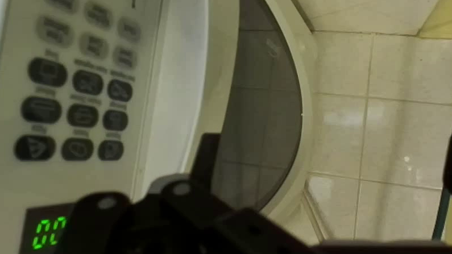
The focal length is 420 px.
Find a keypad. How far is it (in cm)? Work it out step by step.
Position in the image: (48, 74)
Opposite edges: (28, 68), (66, 76)
Size in pixels = √((66 − 28)² + (76 − 68)²) = 39 px
Actual size ≈ 1.3 cm
Depth = focal length × actual size ÷ size in pixels = 420 × 1.3 ÷ 39 = 14.0 cm
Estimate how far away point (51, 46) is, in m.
0.135
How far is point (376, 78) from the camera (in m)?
0.567
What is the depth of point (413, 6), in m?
0.440
